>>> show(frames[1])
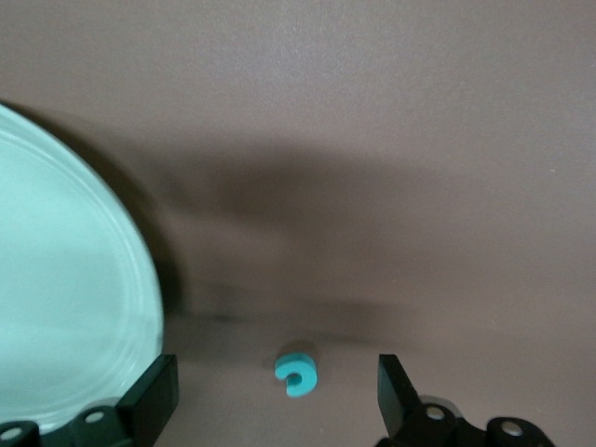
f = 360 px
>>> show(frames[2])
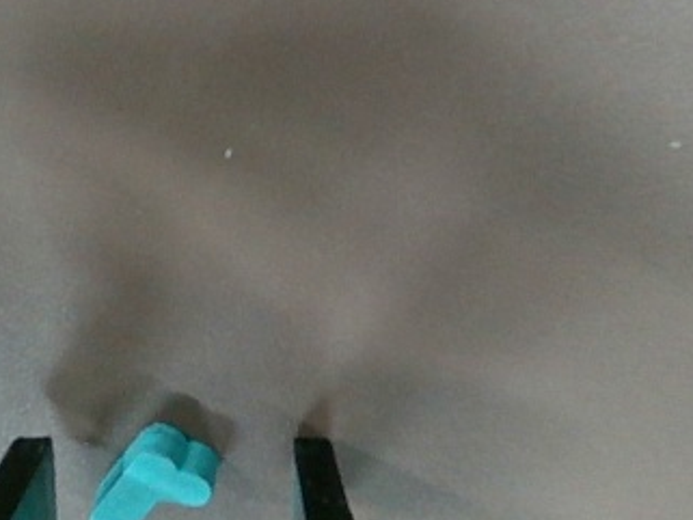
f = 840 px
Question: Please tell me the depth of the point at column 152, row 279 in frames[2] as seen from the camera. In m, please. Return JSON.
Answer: {"result_m": 0.139}

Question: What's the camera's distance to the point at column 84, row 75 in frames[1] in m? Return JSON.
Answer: {"result_m": 0.158}

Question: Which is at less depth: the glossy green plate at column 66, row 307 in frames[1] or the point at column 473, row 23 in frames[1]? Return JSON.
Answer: {"result": "point at column 473, row 23 in frames[1]"}

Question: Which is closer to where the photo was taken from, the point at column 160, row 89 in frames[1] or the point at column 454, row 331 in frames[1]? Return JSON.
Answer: {"result": "point at column 160, row 89 in frames[1]"}

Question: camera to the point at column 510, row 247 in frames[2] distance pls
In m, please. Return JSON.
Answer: {"result_m": 0.137}

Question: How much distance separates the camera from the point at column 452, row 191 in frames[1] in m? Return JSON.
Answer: {"result_m": 0.181}

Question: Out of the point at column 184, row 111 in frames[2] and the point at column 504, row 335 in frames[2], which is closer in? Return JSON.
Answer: {"result": "point at column 184, row 111 in frames[2]"}

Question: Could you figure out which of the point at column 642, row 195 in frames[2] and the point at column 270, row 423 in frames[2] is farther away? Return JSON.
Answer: {"result": "point at column 270, row 423 in frames[2]"}

